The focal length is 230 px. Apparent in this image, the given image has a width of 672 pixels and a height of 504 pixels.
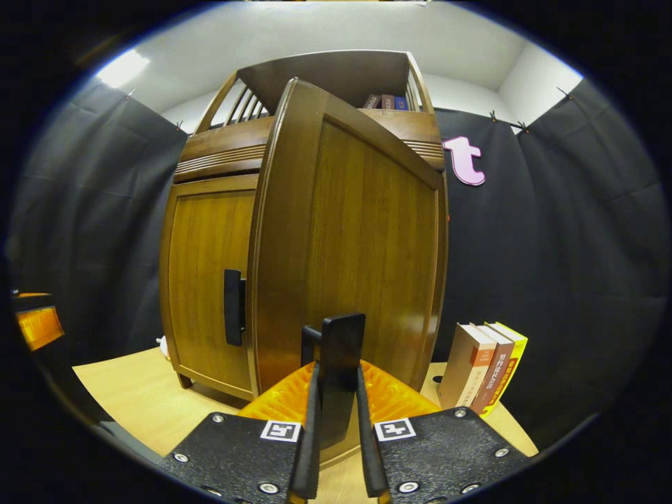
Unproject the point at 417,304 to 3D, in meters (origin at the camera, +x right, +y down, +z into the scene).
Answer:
(0.115, 0.084, 0.294)

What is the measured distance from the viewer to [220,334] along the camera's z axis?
0.38 meters

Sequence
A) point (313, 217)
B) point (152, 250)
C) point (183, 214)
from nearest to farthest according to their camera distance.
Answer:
point (313, 217)
point (183, 214)
point (152, 250)

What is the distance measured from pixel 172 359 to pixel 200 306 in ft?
0.81

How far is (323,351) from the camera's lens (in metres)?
0.11

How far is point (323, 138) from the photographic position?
0.17 meters

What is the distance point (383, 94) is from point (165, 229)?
88.7 centimetres

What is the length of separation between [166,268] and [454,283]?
98.9cm

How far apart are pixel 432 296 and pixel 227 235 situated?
380 mm

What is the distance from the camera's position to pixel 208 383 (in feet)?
1.27

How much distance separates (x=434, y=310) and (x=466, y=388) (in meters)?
0.28

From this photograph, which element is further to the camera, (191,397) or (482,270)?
(482,270)

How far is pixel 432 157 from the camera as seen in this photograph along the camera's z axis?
0.34 metres

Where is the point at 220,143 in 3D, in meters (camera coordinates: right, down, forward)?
(-0.265, -0.286, 0.409)

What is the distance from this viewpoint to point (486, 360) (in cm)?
34.7

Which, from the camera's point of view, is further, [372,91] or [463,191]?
[463,191]

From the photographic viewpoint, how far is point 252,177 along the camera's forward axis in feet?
1.27

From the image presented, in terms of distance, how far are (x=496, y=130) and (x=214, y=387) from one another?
5.548 feet

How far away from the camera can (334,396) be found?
4.42 inches

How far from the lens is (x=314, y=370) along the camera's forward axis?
0.386 ft

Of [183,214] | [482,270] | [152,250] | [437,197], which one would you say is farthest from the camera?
[152,250]

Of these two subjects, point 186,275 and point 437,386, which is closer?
point 186,275

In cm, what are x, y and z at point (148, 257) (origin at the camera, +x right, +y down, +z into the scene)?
(-108.4, 3.0, 95.7)
